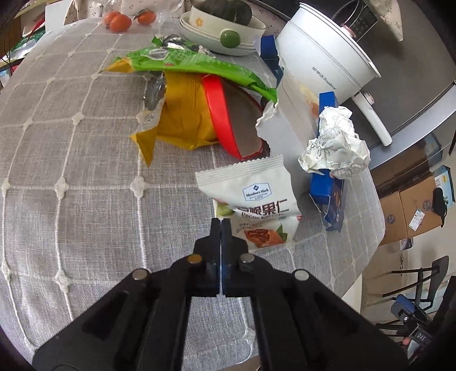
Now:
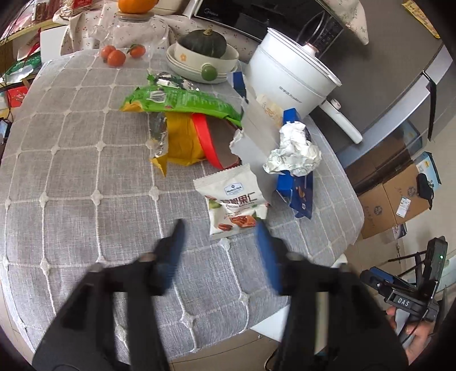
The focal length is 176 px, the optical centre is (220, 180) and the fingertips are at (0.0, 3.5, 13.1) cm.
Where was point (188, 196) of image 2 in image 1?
[188, 194]
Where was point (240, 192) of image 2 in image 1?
[266, 197]
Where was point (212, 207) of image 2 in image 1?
[221, 214]
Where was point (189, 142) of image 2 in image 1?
[195, 116]
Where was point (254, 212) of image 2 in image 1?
[279, 226]
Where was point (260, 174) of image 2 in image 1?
[293, 172]
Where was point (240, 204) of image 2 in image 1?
[263, 215]
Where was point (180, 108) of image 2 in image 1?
[186, 65]
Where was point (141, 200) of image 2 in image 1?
[118, 196]
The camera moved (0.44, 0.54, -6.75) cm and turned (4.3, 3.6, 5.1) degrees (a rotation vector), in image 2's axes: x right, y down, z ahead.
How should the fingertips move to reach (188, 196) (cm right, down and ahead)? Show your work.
In image 1: (188, 194)
Lens distortion: small
With the camera's turn undone = (188, 194) rotated by (-4.3, -3.6, -5.1) degrees = (178, 211)
Disparity in y = 211 - 196 = 15 px
Pixels from centre = 211 - 180 = 31 px
Depth = (focal length · move down - pixels from centre · move ahead) / disparity = (176 · 0.54 - 31 · (-6.75)) / 15 = (95.04 - (-209.25)) / 15 = 304.29 / 15 = 20.3 cm
Right of the camera = (x - centre x) · depth / focal length = (188 - 220) · 20.3 / 176 = -3.7 cm
Down from the camera = (y - centre y) · depth / focal length = (196 - 180) · 20.3 / 176 = 1.8 cm
Offset = (right, down, depth) - fingertips = (-3.7, 1.8, 20.3) - (0.0, 3.5, 13.1) = (-3.7, -1.7, 7.2) cm
Is that point where the fingertips would close? no
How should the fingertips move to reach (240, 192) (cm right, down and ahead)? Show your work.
In image 1: (266, 197)
Lens distortion: small
With the camera's turn undone = (266, 197) rotated by (-4.3, -3.6, -5.1) degrees = (257, 206)
Disparity in x = 257 - 240 = 17 px
Pixels from centre = 257 - 220 = 37 px
Depth = (focal length · move right - pixels from centre · move ahead) / disparity = (176 · 0.44 - 37 · (-6.75)) / 17 = (77.44 - (-249.75)) / 17 = 327.19 / 17 = 19.2 cm
Right of the camera = (x - centre x) · depth / focal length = (240 - 220) · 19.2 / 176 = 2.2 cm
Down from the camera = (y - centre y) · depth / focal length = (192 - 180) · 19.2 / 176 = 1.3 cm
Offset = (right, down, depth) - fingertips = (2.2, 1.3, 19.2) - (0.0, 3.5, 13.1) = (2.2, -2.2, 6.1) cm
Is that point where the fingertips would close? no
